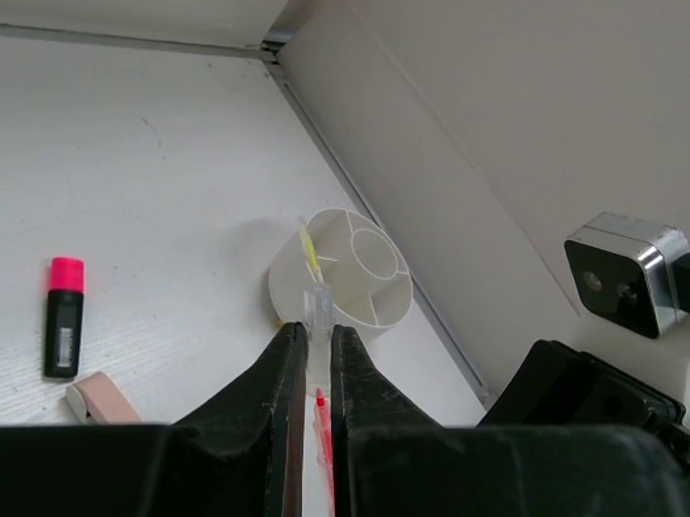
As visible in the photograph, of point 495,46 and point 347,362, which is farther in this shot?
point 495,46

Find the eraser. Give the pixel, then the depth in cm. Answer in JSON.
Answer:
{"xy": [103, 397], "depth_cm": 38.5}

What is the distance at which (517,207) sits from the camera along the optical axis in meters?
0.72

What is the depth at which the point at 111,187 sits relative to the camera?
1.738 ft

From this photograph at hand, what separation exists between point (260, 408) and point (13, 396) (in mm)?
383

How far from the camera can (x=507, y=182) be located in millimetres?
728

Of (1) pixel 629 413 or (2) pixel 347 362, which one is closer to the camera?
(2) pixel 347 362

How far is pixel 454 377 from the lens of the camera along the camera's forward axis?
70.7 centimetres

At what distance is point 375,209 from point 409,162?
0.309 ft

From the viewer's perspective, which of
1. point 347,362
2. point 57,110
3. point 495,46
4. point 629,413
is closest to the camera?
point 347,362

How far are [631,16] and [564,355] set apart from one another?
0.56 meters

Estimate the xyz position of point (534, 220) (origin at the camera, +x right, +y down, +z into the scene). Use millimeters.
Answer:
(262, -51, 714)

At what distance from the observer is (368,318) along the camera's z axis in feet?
1.76

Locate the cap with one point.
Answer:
(315, 304)

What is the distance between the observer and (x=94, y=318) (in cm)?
44.8

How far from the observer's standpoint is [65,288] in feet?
1.41

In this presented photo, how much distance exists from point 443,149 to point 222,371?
47.3 centimetres

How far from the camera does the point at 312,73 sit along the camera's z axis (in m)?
0.89

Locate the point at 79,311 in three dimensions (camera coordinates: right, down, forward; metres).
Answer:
(-0.223, 0.045, 0.429)
